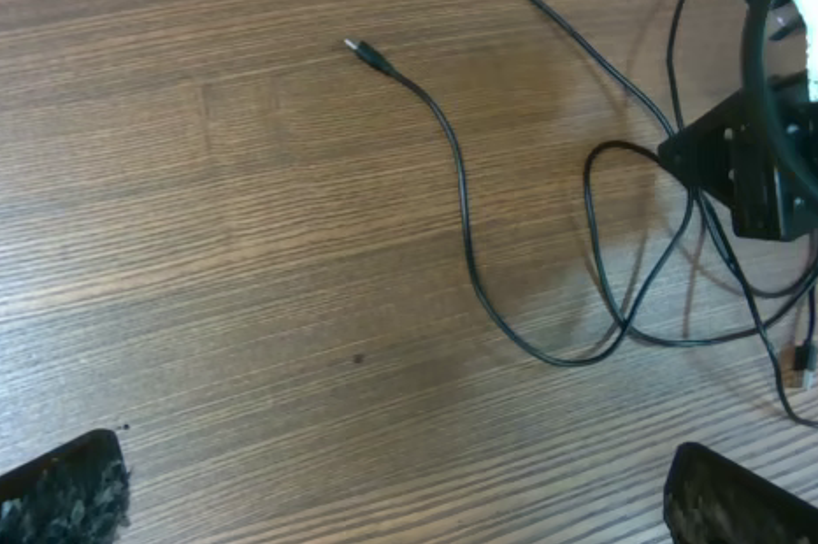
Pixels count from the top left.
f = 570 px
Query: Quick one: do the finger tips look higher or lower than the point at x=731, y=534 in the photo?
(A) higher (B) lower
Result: A
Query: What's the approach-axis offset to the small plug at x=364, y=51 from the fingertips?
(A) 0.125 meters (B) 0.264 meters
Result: B
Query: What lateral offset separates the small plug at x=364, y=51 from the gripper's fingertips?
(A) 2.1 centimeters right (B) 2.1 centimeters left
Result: B
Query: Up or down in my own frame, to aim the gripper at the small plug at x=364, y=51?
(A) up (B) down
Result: A
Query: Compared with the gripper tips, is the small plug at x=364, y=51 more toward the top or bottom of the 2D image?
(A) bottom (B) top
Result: B
